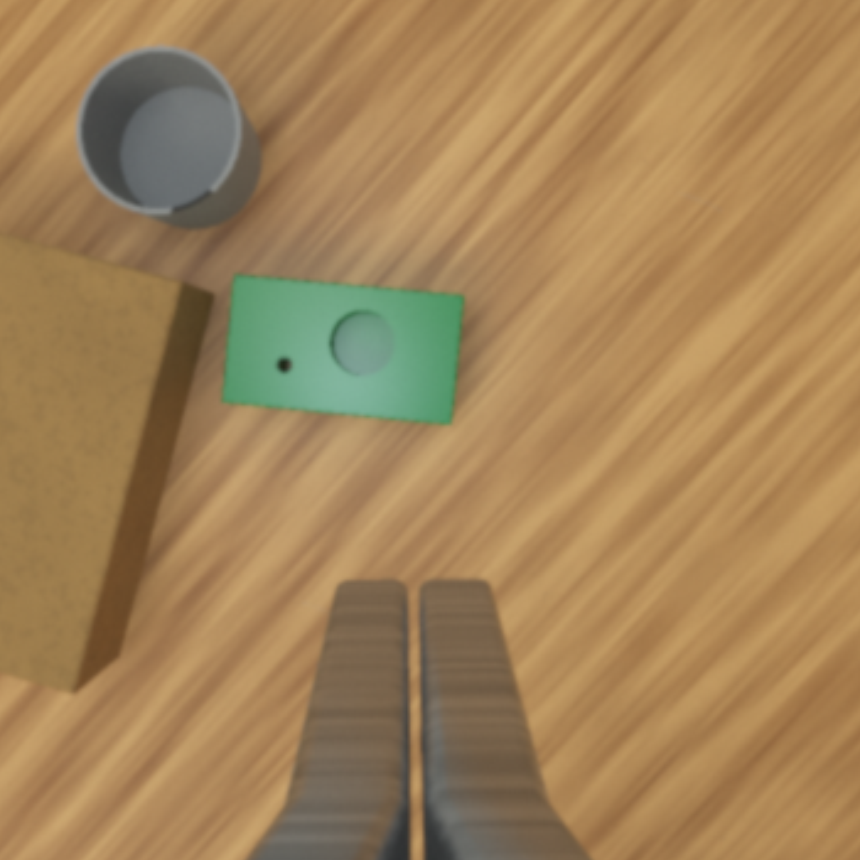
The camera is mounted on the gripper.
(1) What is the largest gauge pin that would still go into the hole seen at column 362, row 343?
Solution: 18 mm.
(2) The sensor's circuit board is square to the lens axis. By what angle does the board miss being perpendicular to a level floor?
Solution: 87°.
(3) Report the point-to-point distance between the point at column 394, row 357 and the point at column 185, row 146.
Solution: 84 mm.
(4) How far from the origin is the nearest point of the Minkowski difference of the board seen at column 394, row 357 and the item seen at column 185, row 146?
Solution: 17 mm.
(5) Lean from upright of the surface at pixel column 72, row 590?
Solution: 90°.
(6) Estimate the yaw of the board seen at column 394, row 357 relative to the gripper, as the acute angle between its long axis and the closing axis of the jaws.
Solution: 6°.
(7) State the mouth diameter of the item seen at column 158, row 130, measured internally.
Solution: 40 mm.
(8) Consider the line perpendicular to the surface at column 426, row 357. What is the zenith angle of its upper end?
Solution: 0°.
